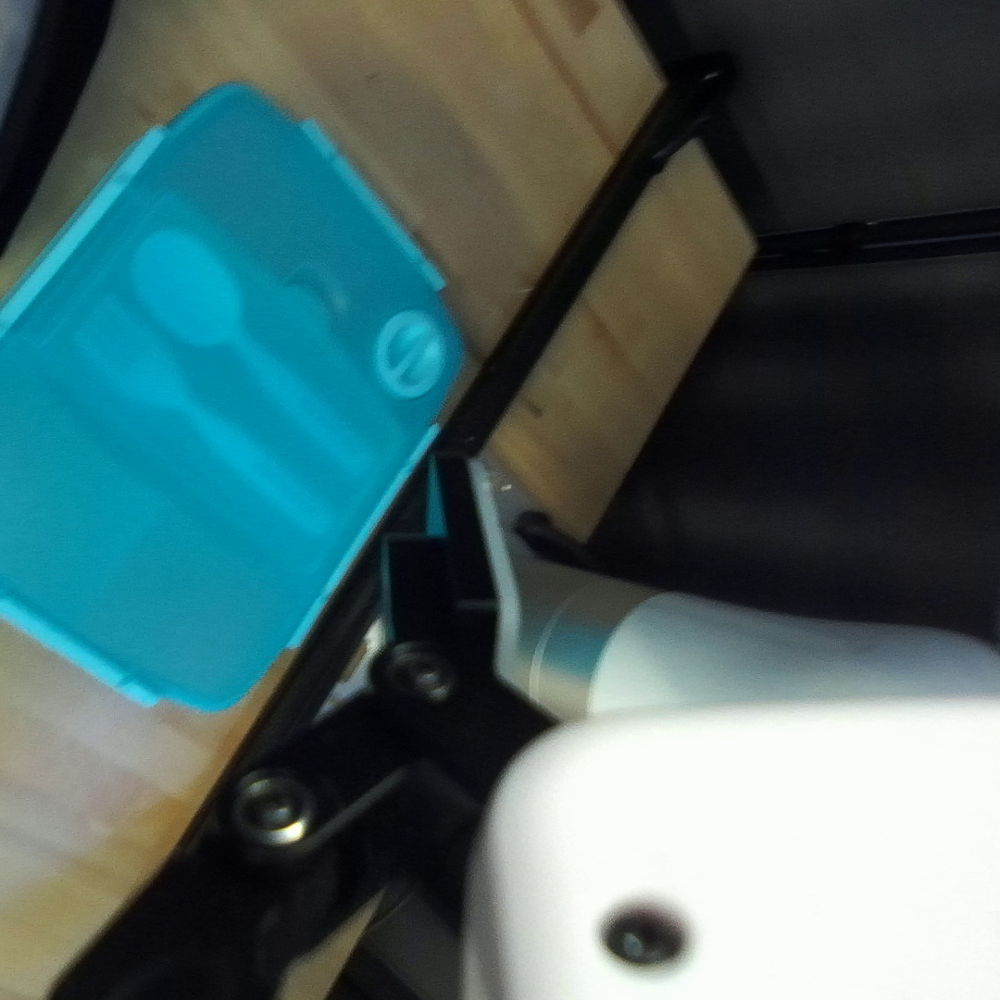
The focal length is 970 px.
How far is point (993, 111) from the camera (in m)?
0.704
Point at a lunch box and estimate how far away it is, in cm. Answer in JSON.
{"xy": [44, 435], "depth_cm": 37.1}
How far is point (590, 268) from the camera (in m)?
0.623
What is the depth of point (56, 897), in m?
0.480
